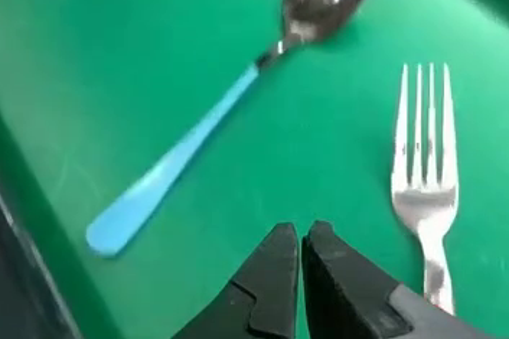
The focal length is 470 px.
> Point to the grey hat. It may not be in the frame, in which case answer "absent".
absent
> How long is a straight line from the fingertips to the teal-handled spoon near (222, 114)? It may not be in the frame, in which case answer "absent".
The gap from the gripper tips to the teal-handled spoon near (222, 114) is around 0.157 meters.
